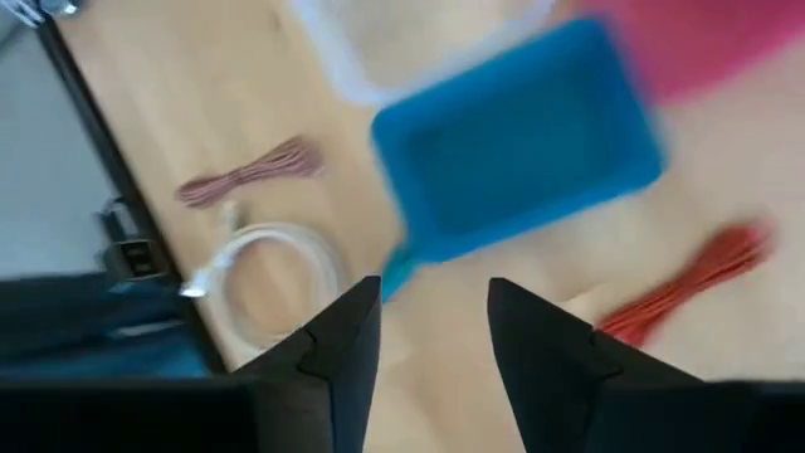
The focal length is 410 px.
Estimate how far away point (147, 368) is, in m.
0.472
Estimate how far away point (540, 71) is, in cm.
32.2
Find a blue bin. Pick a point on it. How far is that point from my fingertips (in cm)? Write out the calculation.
Where the fingertips would meet: at (440, 295), depth ≈ 10.9 cm
Blue bin: at (518, 144), depth ≈ 35.6 cm
Forward = object depth - fingertip depth = 35.6 - 10.9 = 24.7 cm
Right of the fingertips ≈ 9.3 cm
Down from the fingertips ≈ -9.0 cm
Total distance = √(forward² + right² + down²) = √(24.7² + 9.3² + (-9.0)²) = 27.9 cm
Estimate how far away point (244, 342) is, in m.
0.416
